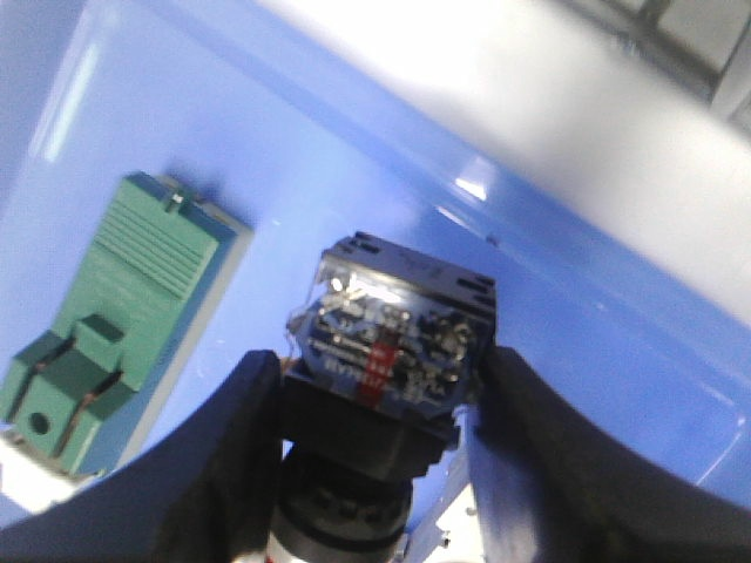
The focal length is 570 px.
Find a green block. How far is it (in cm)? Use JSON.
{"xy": [123, 310], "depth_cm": 20.9}
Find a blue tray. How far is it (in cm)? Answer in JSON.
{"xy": [587, 353], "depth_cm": 20.5}
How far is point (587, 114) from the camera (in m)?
0.193
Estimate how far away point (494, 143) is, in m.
0.201
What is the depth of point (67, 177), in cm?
24.1
